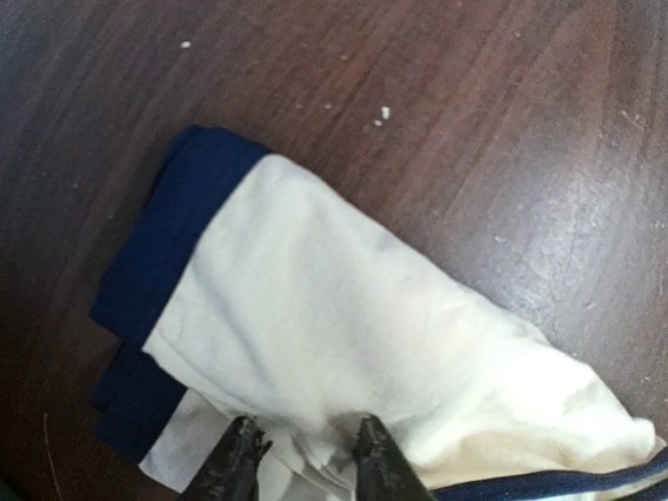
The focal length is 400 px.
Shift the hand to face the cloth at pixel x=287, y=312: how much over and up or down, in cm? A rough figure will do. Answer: left 0 and up 4
